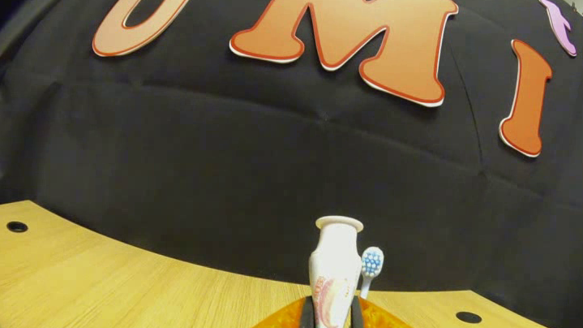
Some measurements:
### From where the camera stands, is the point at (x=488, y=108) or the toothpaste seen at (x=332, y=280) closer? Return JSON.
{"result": "toothpaste seen at (x=332, y=280)"}

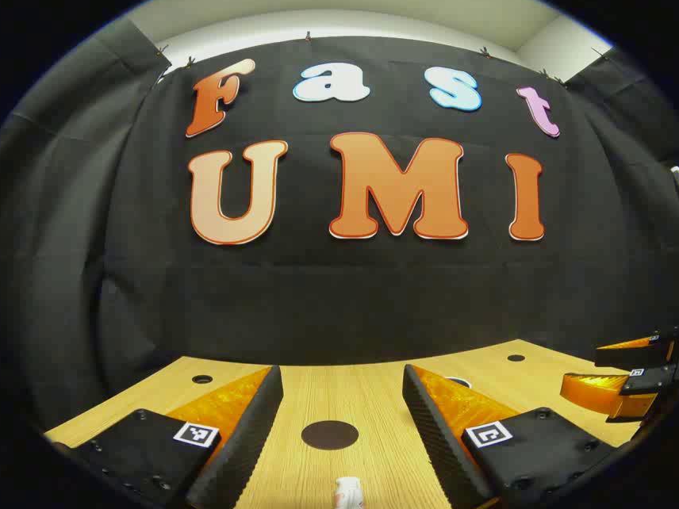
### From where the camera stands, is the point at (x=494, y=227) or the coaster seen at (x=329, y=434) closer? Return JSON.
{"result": "coaster seen at (x=329, y=434)"}

